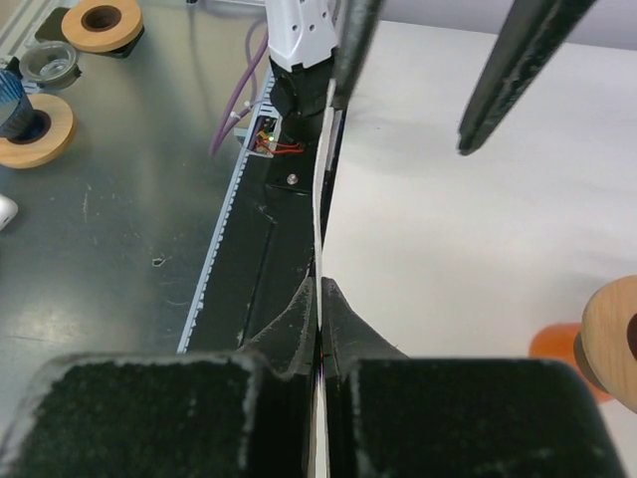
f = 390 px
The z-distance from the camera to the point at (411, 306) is 46.3 centimetres.
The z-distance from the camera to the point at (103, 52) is 61.3 centimetres.
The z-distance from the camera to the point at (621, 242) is 49.7 centimetres.
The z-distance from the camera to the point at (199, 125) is 56.4 centimetres.
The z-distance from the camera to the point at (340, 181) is 53.2 centimetres.
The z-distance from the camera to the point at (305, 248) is 48.7 centimetres.
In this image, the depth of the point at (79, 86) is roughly 59.0 centimetres.
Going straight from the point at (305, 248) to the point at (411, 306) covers 14.7 centimetres.
